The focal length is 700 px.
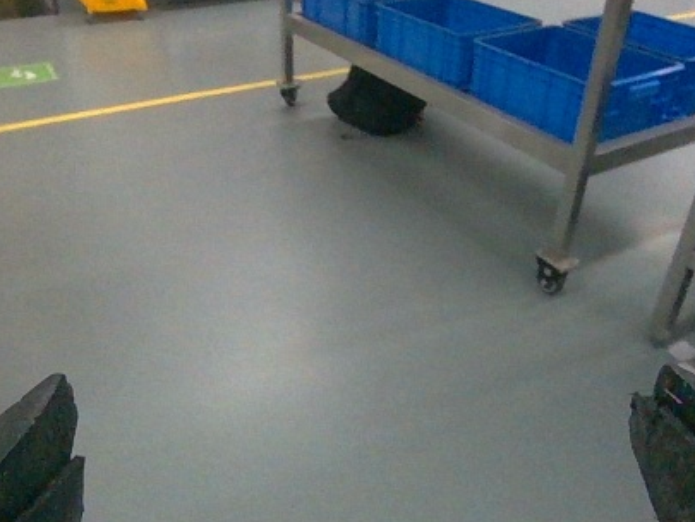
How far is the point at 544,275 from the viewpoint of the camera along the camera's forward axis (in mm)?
1831

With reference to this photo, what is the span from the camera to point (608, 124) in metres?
1.668

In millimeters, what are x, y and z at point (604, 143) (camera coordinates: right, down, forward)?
(612, -283, 1687)

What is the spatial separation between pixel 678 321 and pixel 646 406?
1.834 meters

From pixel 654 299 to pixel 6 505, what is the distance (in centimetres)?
195.0

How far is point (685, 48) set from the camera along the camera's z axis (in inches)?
80.71

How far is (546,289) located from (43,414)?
184.5 centimetres

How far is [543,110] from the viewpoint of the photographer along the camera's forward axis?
1.742 metres

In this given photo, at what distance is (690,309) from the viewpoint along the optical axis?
71.24 inches

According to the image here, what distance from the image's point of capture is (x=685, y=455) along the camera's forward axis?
95 mm

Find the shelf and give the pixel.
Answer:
(601, 60)

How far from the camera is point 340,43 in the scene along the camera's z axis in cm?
239.6

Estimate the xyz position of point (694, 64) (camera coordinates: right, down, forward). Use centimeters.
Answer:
(85.9, -49.2, 175.6)

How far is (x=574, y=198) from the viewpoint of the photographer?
5.509 ft
